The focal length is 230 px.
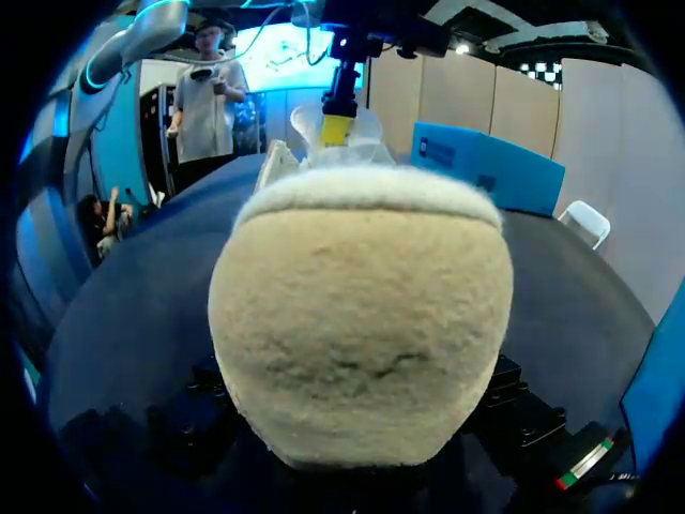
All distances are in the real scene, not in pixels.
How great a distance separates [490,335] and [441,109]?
251.1 centimetres

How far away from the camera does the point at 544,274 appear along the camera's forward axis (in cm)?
21.3

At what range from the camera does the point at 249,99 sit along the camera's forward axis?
4.860 ft

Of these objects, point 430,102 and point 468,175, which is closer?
point 468,175

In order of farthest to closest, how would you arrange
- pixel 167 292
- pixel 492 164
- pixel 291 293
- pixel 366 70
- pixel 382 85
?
pixel 382 85 > pixel 366 70 > pixel 492 164 > pixel 167 292 > pixel 291 293

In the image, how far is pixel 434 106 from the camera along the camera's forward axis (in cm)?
179.7

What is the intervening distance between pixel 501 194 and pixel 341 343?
46.7cm

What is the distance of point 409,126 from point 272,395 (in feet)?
7.753

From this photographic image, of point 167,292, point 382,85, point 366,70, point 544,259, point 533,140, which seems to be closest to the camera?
point 167,292

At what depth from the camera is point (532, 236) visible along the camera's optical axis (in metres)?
0.301

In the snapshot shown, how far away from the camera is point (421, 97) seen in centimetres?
176.6

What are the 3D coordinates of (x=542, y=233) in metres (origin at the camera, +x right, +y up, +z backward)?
(0.343, 0.055, -0.314)

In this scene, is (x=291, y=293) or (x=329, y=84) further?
(x=329, y=84)

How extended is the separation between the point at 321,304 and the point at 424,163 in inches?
24.40

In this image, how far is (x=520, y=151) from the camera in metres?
0.317

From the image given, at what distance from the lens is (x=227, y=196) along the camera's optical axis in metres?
0.367

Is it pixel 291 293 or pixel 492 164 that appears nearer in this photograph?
pixel 291 293

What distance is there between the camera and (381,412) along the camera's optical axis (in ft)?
0.147

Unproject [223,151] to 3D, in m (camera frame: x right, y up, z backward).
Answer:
(-0.837, 0.695, -1.094)

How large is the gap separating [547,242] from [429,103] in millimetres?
2216

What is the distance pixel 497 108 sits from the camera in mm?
1658

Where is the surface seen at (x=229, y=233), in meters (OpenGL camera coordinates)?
(-0.163, 0.037, -0.252)

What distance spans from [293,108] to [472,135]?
195.4 centimetres
